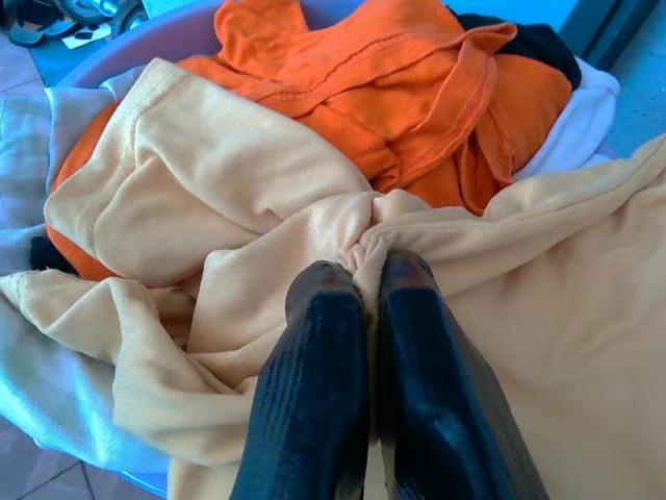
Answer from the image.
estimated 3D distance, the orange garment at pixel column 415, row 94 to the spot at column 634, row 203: 3.3 inches
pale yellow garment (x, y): column 260, row 198
